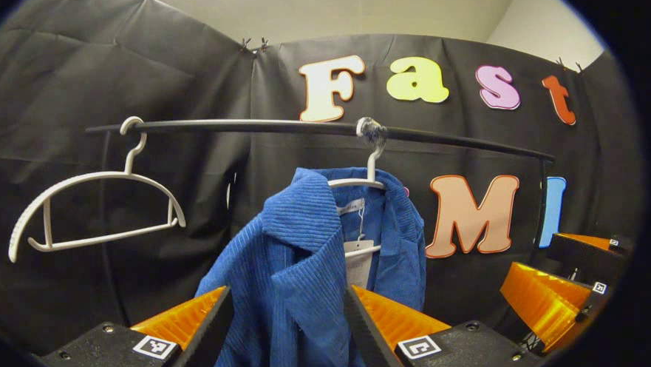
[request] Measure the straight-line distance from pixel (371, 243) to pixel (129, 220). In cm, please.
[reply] 57.4 centimeters
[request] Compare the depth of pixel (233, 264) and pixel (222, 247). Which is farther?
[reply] pixel (222, 247)
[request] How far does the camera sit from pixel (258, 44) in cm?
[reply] 98.3 centimeters
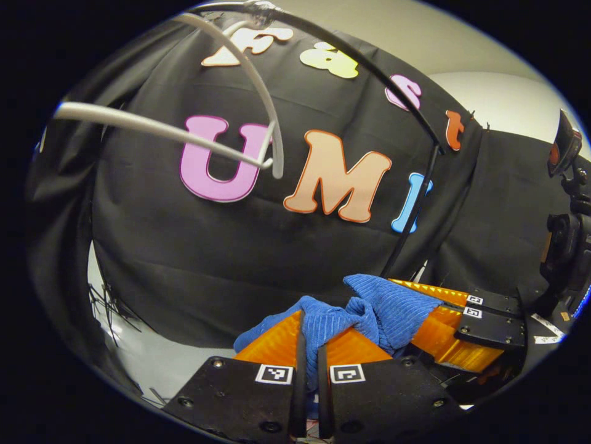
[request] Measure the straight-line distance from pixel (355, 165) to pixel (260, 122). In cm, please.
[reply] 33.1 centimeters
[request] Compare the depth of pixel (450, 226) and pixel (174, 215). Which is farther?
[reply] pixel (450, 226)
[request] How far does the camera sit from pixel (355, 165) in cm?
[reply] 58.2 centimeters
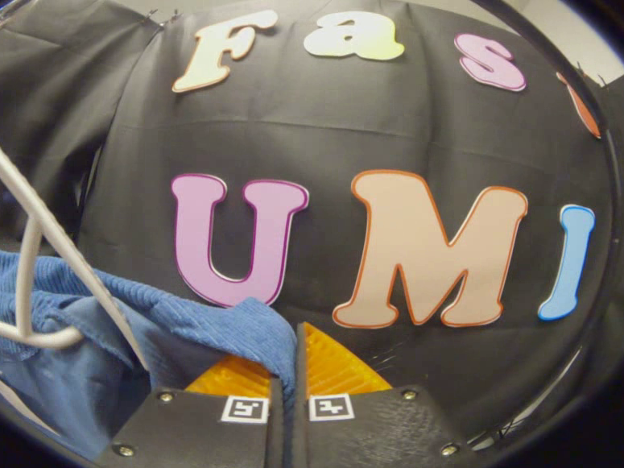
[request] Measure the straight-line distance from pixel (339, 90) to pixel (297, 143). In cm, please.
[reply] 16.3 centimeters
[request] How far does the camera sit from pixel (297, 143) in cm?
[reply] 43.9 centimeters
